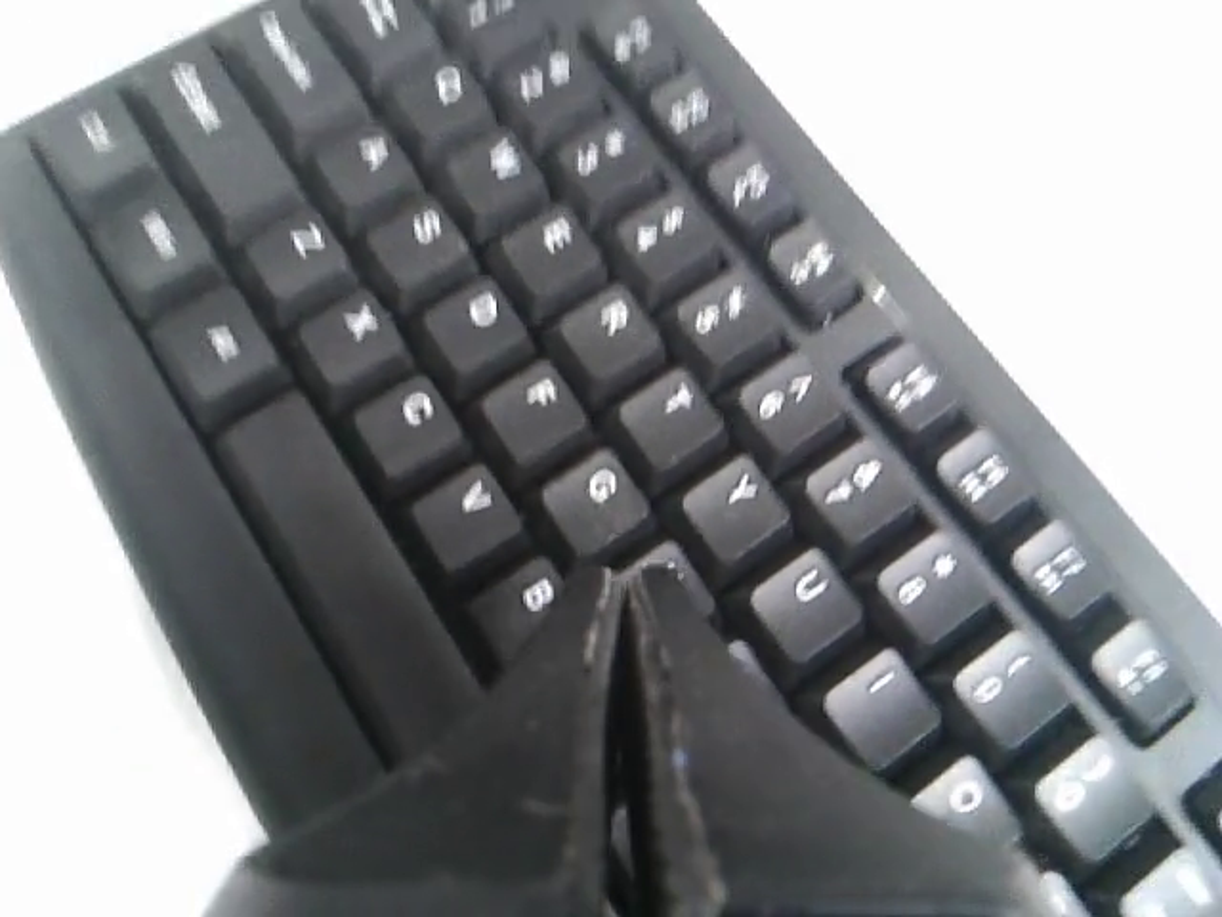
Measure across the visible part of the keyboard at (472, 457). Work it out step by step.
True span ≈ 17.0 cm
Endpoints: (86, 457), (1074, 457)
Span in pixels = 1074 - 86 = 988 px
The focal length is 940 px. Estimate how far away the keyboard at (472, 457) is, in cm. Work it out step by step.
Depth = focal length · true span / span in pixels = 940 · 17.0 / 988 = 16.2 cm
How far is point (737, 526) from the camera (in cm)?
15.6
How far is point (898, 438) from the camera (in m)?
0.163
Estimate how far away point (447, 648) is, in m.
0.149
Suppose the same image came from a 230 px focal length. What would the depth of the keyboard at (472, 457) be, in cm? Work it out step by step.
Depth = focal length · true span / span in pixels = 230 · 17.0 / 988 = 4.0 cm
